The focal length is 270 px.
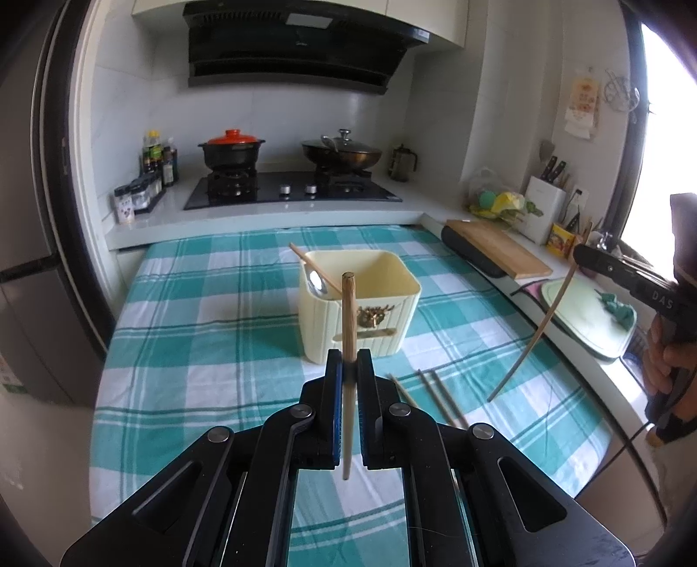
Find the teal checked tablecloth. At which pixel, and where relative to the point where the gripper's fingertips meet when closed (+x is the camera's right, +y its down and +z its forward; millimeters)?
(196,314), offset (-274, 13, 310)

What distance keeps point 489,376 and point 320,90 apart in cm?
126.9

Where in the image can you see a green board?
(588, 314)

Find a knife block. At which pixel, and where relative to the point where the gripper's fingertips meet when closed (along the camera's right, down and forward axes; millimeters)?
(545, 205), offset (763, -353, 657)

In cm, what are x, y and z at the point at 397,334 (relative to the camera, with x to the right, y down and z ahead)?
(7.8, 6.9, 39.8)

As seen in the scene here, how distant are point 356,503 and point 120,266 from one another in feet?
2.767

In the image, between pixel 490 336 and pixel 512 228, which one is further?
pixel 512 228

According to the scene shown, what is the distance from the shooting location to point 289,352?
16.08 inches

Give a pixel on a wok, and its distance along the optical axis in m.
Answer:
[342, 153], 0.847 m

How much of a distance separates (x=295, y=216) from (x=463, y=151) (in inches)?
28.62

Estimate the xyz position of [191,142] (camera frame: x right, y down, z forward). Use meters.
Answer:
(-0.687, -0.648, 0.920)

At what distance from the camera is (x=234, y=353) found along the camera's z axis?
38.8 cm

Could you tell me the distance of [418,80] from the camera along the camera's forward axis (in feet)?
3.362

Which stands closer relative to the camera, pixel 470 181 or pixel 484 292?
pixel 484 292

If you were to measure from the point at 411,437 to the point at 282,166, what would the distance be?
4.254ft

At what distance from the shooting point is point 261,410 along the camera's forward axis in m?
0.318

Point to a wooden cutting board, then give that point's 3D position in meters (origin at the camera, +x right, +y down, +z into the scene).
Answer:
(501, 253), at (0.429, -0.097, 0.650)

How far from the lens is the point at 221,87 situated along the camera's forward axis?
0.827m

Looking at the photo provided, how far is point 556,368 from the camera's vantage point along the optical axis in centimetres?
42.0

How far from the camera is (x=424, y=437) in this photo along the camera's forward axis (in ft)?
0.201

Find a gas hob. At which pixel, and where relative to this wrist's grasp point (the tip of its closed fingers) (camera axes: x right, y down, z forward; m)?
[292,190], offset (-0.188, -0.380, 0.760)

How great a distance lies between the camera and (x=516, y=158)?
848mm
